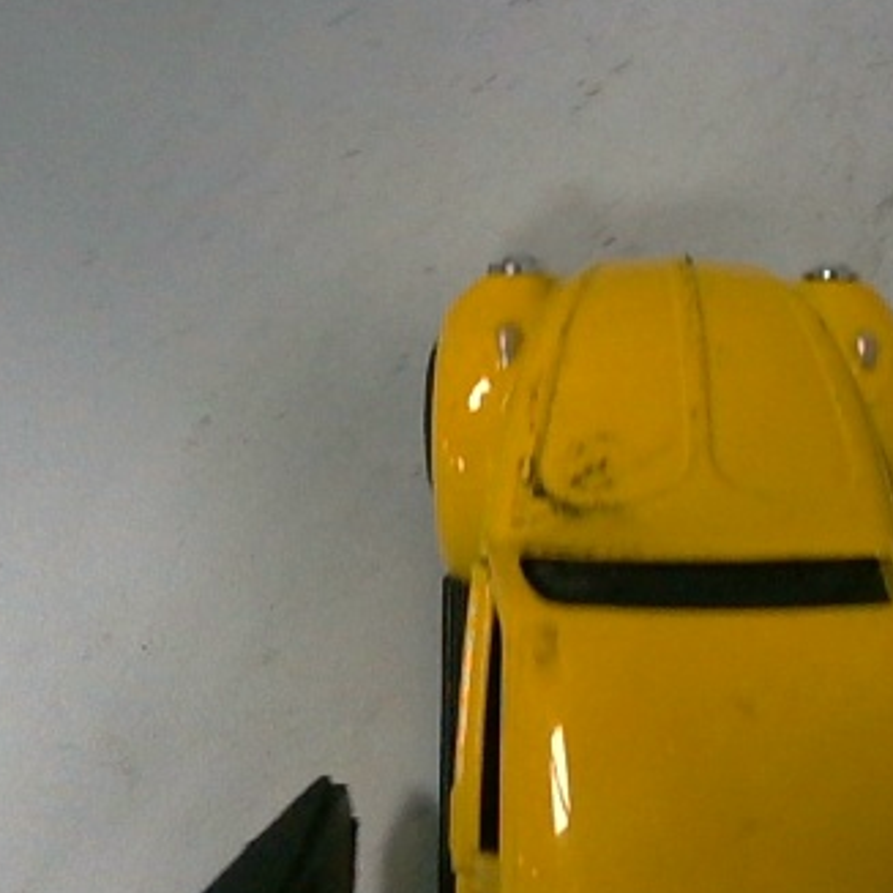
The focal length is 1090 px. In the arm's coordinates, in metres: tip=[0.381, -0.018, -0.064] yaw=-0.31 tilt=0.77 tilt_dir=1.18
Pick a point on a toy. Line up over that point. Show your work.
Toy: pixel (692, 782)
Spot straight below the gripper: (654, 789)
Gap right in the picture ≈ 0.000 m
Gap up in the picture ≈ 0.000 m
Picture right, in the arm's axes = (cos(yaw), sin(yaw)) = (cos(-0.31), sin(-0.31)) = (0.952, -0.305)
Picture up, in the arm's axes = (-sin(yaw), cos(yaw)) = (0.305, 0.952)
Move = gap right × picture right + gap up × picture up = 0.000 × (0.952, -0.305) + 0.000 × (0.305, 0.952) = (0.000, 0.000) m
New position = tip + move = (0.381, -0.018) + (0.000, 0.000) = (0.381, -0.018) m
Distance to move = √(0.000² + 0.000²) = 0.000 m
Lined up before moving (within 0.02 m)? 0.000 < 0.02, so yes
